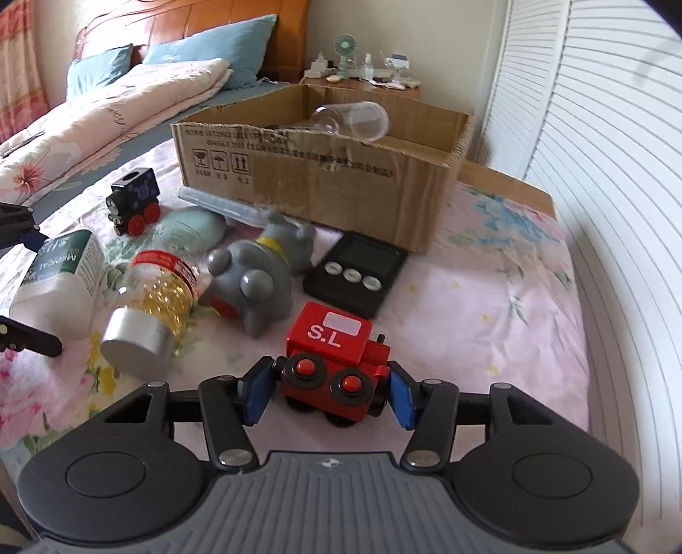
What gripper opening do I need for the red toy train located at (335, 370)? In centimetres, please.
4.6 centimetres

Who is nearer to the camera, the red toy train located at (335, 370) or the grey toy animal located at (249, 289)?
Looks like the red toy train.

